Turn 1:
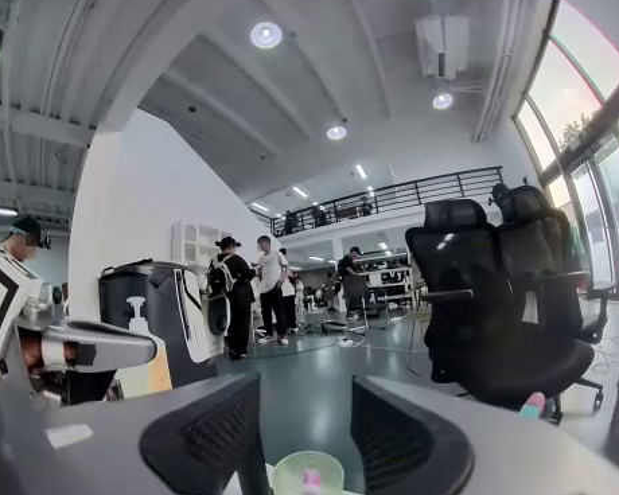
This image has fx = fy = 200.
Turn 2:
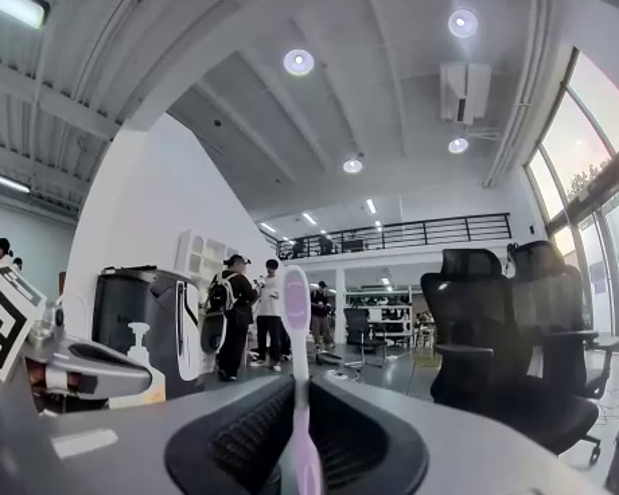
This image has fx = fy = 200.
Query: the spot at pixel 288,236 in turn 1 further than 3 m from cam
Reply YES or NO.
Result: YES
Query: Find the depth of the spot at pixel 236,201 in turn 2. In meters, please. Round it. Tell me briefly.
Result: Approximately 3.7 m.
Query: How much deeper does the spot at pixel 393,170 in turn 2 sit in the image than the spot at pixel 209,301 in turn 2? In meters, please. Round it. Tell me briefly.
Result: Around 4.3 m deeper.
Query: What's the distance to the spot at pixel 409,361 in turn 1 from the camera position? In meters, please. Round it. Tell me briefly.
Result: The spot at pixel 409,361 in turn 1 sits about 1.6 m away.
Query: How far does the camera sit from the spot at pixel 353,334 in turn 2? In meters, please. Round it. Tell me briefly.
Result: It's about 2.8 m away.
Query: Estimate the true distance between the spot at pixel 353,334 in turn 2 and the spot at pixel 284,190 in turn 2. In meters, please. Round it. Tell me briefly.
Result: Around 6.2 m, point to point.
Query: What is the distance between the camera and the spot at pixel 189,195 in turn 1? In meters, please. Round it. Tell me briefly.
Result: Close to 2.9 m.
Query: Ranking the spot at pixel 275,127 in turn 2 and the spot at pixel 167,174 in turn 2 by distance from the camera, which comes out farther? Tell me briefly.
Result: The spot at pixel 275,127 in turn 2 is more distant.
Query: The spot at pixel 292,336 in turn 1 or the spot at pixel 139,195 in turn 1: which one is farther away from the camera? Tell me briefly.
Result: The spot at pixel 292,336 in turn 1, by depth.
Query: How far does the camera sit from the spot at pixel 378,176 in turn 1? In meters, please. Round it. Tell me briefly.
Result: It's roughly 7.7 m from the lens.
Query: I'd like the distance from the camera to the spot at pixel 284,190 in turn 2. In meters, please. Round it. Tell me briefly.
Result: I'd estimate 7.7 m.
